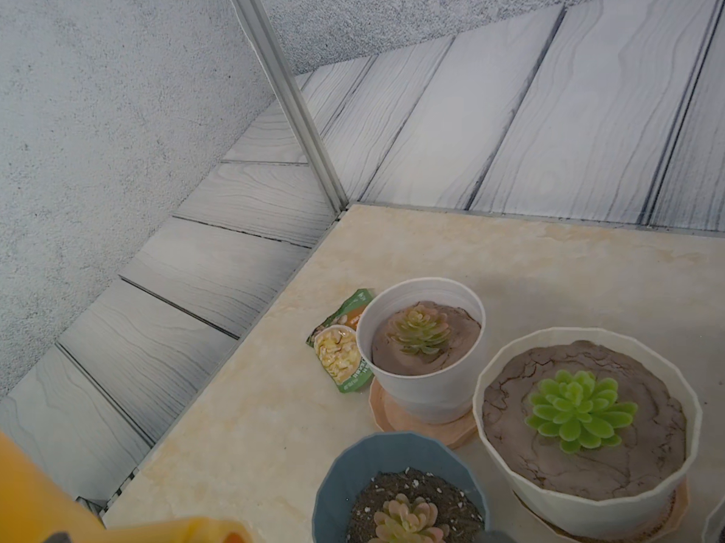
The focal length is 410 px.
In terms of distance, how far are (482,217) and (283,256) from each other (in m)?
0.361

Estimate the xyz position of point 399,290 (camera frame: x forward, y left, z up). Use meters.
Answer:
(0.500, -0.038, -0.023)

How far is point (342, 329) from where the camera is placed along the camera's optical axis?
2.064ft

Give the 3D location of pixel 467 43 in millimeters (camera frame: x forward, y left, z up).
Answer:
(599, -128, 275)

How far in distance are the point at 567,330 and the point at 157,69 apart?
634 mm

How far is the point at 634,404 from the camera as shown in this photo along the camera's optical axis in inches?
13.03

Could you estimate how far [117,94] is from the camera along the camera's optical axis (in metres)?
0.566

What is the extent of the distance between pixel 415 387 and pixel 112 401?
50.1 cm

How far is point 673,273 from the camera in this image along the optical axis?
1.733 ft

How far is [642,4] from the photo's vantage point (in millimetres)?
486

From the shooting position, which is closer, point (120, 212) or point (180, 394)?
point (120, 212)

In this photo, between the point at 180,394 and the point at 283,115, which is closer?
the point at 180,394

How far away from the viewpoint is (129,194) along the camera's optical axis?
0.606 m

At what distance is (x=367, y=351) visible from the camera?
0.463 meters

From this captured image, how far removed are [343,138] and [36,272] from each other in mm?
574

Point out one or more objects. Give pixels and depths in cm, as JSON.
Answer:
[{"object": "small white pot", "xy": [422, 384], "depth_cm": 41.6}, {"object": "larger white pot", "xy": [588, 498], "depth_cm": 31.0}]

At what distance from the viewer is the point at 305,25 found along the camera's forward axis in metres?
0.711

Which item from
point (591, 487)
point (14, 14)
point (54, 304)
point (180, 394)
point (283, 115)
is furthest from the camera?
point (283, 115)
